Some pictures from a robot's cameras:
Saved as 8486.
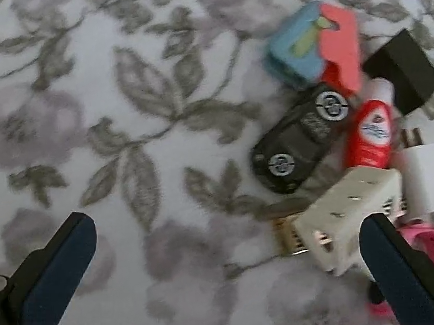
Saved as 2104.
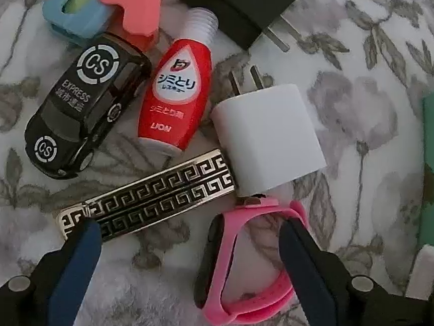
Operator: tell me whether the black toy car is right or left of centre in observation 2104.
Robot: Left
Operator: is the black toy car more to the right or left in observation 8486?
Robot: Right
